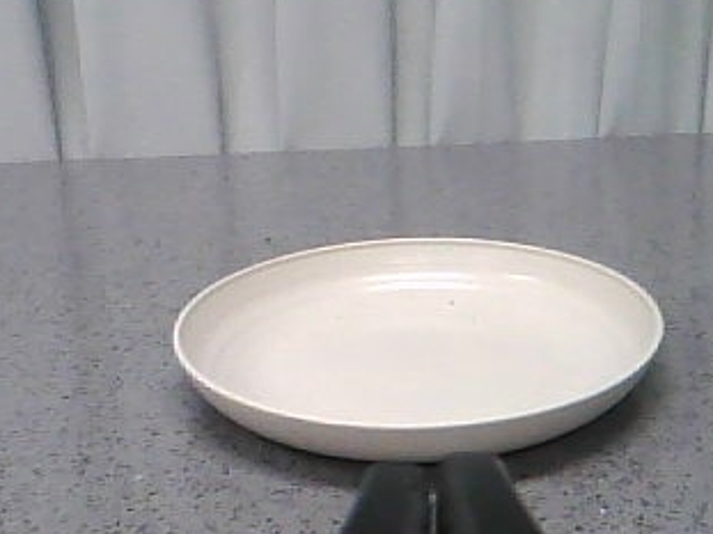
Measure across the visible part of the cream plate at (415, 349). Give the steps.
Actual size ≈ 18.7 cm
Edges: (175, 349), (656, 349)
Size in the image = 656 - 175 = 481 px
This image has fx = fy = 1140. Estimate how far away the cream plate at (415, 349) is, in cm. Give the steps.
Distance from the camera = focal length × actual size / size in the image = 1140 × 18.7 / 481 = 44.3 cm
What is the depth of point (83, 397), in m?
0.47
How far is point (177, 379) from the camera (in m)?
0.48
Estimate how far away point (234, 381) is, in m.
0.45
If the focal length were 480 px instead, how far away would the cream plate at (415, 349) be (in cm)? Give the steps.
Distance from the camera = focal length × actual size / size in the image = 480 × 18.7 / 481 = 18.7 cm
